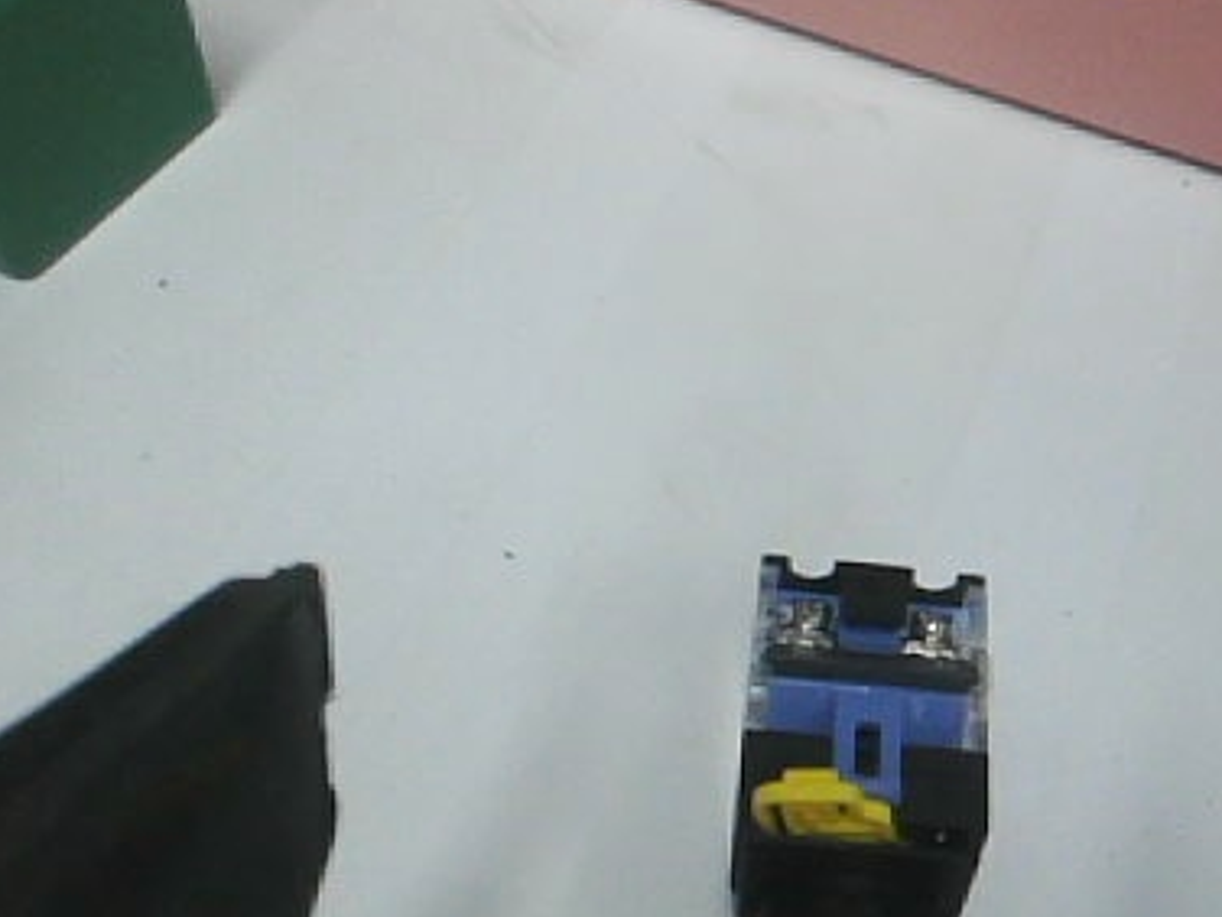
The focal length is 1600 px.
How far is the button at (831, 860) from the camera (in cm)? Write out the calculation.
Physical size ≈ 2.8 cm
Endpoints: (734, 854), (977, 871)
Apparent size = √((977 - 734)² + (871 - 854)²) = 244 px
Depth = focal length × physical size / apparent size = 1600 × 2.8 / 244 = 18.4 cm
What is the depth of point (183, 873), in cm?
9.0
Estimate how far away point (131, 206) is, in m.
0.269
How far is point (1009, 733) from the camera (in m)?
0.222
